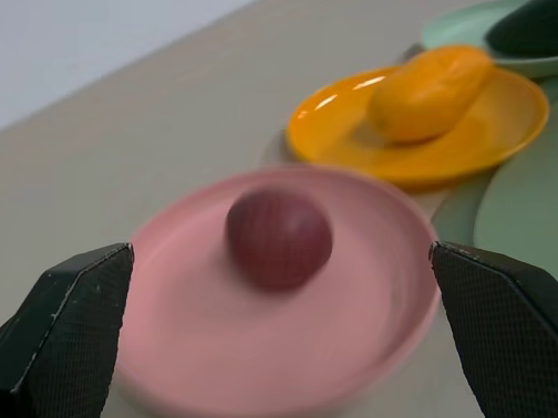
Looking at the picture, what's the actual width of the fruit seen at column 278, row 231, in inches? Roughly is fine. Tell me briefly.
2 inches

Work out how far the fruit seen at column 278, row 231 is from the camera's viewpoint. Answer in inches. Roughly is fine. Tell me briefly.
Around 9 inches.

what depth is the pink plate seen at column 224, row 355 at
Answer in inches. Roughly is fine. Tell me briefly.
The camera is 9 inches from the pink plate seen at column 224, row 355.

